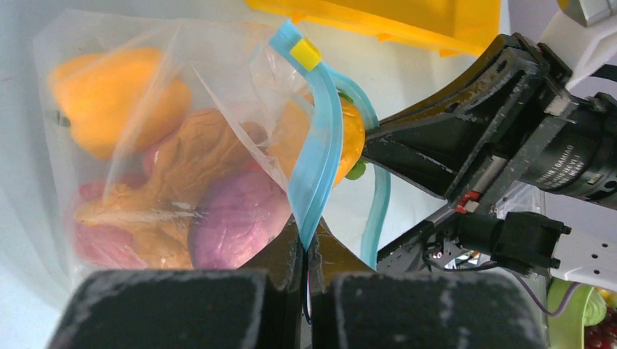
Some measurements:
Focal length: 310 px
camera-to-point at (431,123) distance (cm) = 20.2
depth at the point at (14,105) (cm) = 22.8
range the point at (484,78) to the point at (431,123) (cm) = 3.9
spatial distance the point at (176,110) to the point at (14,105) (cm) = 11.1
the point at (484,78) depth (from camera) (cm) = 18.0
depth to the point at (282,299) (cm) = 4.5
